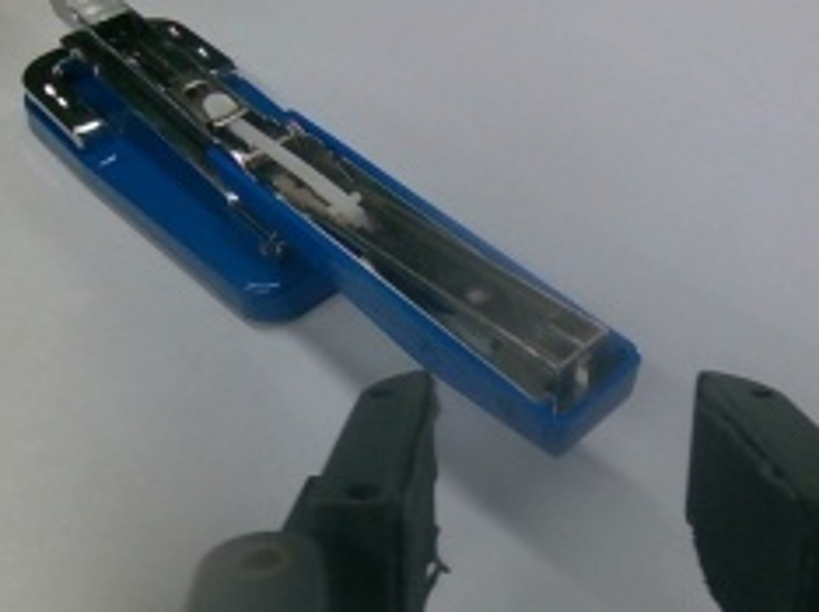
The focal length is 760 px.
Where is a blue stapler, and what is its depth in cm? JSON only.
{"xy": [264, 201], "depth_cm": 17.3}
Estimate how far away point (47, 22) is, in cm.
27.5
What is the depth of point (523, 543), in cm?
15.4
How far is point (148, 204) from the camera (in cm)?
20.0
